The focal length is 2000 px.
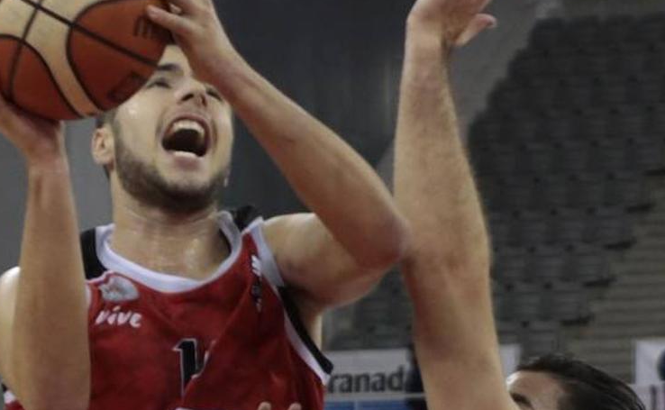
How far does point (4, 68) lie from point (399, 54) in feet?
62.7

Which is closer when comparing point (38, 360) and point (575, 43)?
point (38, 360)

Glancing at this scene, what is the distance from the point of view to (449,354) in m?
3.30

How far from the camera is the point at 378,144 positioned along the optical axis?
21.7 meters

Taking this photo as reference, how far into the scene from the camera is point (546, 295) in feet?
62.4

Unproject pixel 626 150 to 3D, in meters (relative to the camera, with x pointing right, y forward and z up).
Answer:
(3.01, 20.59, 0.56)

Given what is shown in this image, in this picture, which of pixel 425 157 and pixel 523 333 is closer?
pixel 425 157

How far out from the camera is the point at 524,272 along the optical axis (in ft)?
63.4

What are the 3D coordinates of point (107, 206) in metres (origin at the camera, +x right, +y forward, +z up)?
(-1.88, 16.66, -0.01)

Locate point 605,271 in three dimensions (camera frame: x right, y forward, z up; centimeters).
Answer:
(262, 1927, -64)

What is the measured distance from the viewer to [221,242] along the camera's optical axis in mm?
3850

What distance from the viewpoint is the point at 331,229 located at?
11.0ft

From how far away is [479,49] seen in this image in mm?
22976

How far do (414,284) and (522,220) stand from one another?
16759 millimetres

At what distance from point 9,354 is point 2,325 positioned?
98mm

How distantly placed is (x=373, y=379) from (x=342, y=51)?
18.1 feet

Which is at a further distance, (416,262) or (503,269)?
(503,269)

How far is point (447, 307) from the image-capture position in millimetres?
3316

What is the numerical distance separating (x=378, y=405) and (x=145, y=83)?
1307 centimetres

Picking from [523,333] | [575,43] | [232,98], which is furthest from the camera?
[575,43]

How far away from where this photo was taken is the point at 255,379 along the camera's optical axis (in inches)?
146

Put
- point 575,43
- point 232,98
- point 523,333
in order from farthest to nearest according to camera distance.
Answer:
point 575,43
point 523,333
point 232,98

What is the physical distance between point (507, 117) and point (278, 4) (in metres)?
3.00
